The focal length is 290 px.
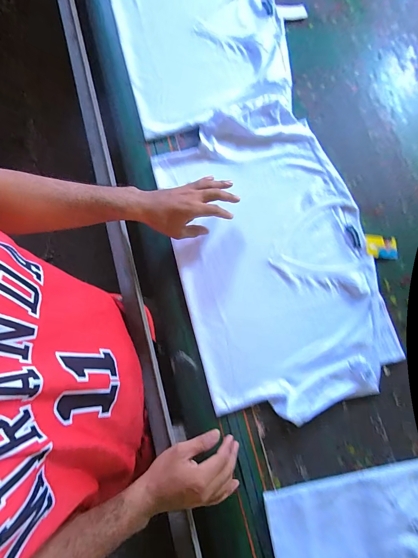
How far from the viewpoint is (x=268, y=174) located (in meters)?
0.602

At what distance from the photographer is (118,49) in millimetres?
653

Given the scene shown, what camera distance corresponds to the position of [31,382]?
23.6cm

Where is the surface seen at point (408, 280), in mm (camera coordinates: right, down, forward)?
(386, 3, 558)

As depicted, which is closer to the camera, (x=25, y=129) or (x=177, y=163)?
(x=177, y=163)

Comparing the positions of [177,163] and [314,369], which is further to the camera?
[177,163]

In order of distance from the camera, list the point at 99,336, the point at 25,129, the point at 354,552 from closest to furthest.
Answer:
1. the point at 99,336
2. the point at 354,552
3. the point at 25,129

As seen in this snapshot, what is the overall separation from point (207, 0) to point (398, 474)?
1.058m

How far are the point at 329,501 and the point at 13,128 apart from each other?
2.156 meters

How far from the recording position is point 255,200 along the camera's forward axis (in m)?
0.587

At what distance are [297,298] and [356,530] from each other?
0.381m

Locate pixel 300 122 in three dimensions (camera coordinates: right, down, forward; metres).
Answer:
(0.195, -0.331, 0.613)

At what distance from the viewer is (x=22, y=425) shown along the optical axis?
227 mm

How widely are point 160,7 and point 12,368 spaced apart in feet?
2.813

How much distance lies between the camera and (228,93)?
2.050 feet

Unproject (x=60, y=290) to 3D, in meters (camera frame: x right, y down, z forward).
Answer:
(-0.172, 0.014, 0.333)

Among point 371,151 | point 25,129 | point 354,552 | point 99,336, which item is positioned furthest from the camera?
point 25,129

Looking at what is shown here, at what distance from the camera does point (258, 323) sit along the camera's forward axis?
549 millimetres

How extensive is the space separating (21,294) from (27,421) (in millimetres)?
106

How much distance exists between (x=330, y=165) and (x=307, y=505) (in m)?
0.624

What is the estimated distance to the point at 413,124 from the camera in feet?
2.015

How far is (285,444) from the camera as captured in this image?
20.58 inches

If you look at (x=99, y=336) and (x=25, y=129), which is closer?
(x=99, y=336)
